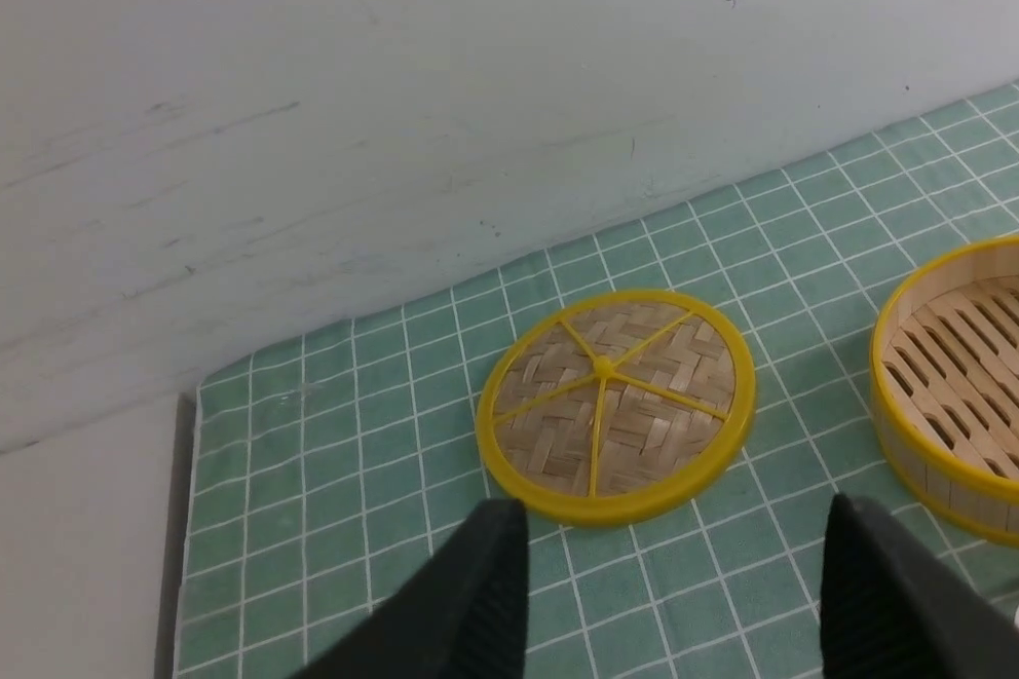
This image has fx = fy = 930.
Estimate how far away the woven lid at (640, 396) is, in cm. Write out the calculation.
Physical size ≈ 22.5 cm
Opposite edges: (491, 471), (744, 345)
Size in pixels = sqrt((744 - 491)^2 + (471 - 345)^2) = 283 px
Depth = focal length * physical size / size in pixels = 930 * 22.5 / 283 = 73.9 cm
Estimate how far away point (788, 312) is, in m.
0.788
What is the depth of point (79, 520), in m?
0.832
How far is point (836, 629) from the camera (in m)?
0.112
